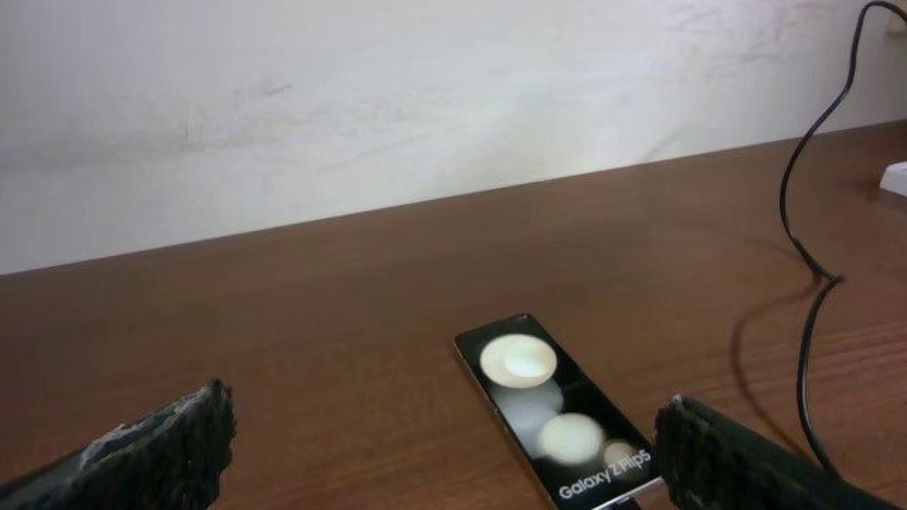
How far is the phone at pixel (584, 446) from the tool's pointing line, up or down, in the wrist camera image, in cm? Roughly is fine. Down by 15 cm
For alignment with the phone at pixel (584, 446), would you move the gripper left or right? Right
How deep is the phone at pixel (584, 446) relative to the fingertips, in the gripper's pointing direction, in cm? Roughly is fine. Roughly 13 cm
